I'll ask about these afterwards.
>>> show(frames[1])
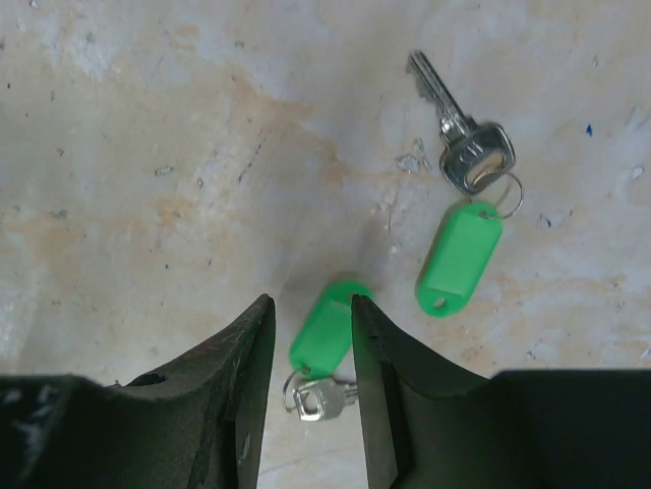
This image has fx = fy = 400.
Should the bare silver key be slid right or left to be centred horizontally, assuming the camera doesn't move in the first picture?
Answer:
left
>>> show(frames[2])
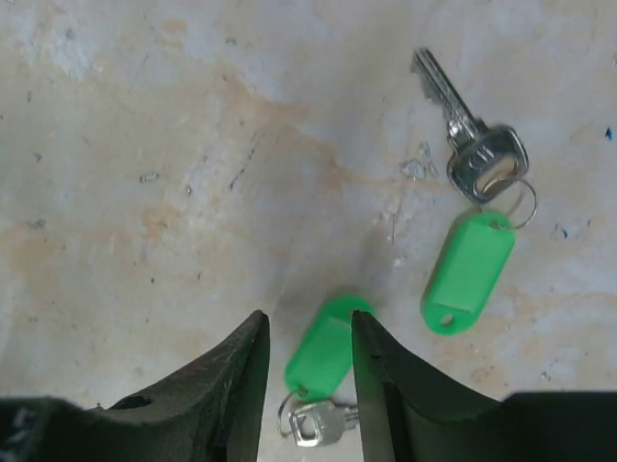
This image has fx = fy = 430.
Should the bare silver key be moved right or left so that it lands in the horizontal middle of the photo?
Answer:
left
